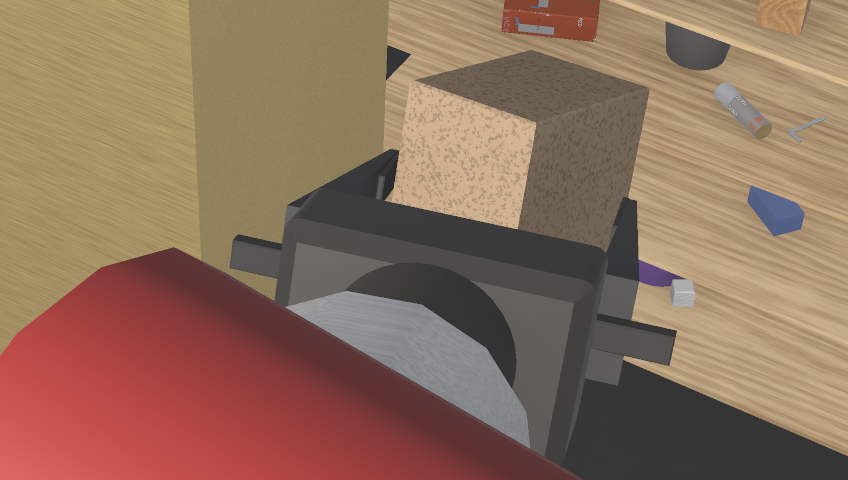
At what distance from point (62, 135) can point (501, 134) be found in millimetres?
981

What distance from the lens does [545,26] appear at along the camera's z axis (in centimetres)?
182.3

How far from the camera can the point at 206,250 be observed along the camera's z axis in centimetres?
154.1

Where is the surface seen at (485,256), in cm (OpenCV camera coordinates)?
(1.6, 0.4, 49.5)

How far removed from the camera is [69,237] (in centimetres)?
160.9

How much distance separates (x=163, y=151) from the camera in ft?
4.857

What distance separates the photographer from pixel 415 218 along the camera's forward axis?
0.514 meters

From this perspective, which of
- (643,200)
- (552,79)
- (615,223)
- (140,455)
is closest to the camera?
(140,455)

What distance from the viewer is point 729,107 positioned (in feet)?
5.744

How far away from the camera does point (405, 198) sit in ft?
2.060

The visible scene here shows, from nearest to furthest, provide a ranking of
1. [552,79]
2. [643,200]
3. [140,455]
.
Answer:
1. [140,455]
2. [552,79]
3. [643,200]

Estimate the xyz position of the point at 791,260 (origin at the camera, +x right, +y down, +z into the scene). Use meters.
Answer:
(0.346, 0.019, 1.821)

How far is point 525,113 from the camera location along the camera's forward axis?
0.601 m

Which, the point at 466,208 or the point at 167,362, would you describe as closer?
the point at 167,362

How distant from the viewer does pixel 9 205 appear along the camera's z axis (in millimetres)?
1624

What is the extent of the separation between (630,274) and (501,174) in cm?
8.5

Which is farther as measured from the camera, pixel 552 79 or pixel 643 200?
pixel 643 200

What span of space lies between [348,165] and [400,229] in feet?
4.077

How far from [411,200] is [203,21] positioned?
0.799 meters

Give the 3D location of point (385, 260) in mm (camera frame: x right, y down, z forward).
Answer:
(-10, 5, 495)

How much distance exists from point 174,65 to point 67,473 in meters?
1.088

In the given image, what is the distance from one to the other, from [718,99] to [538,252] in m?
1.289

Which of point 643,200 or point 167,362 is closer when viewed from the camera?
point 167,362
